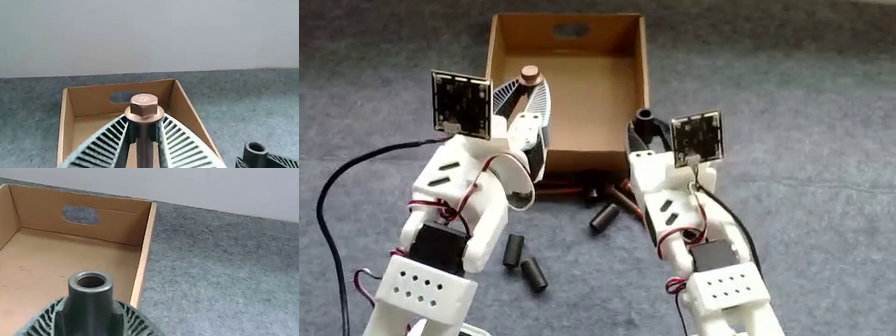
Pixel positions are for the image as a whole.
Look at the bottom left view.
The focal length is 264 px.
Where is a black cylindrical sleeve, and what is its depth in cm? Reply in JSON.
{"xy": [90, 292], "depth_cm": 10.4}
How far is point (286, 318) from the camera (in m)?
0.262
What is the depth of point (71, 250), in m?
0.332
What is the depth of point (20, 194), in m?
0.336
